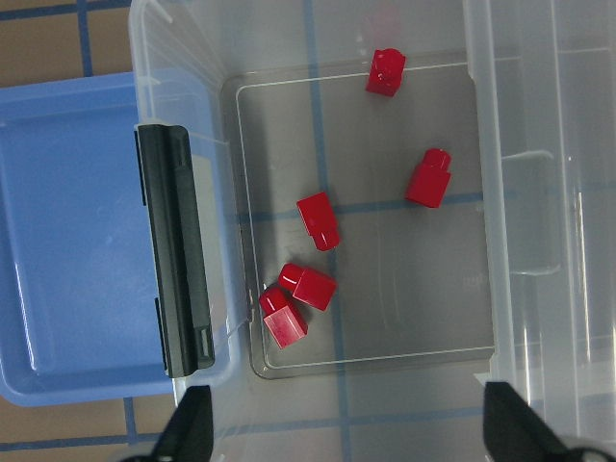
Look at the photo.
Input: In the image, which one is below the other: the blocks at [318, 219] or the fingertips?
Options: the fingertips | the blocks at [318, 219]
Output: the fingertips
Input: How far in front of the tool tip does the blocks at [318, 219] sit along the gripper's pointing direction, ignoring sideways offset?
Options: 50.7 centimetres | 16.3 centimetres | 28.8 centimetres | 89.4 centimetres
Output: 28.8 centimetres
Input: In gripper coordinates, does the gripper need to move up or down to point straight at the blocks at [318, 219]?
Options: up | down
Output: up
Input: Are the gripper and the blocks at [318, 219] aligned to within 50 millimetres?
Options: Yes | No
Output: Yes
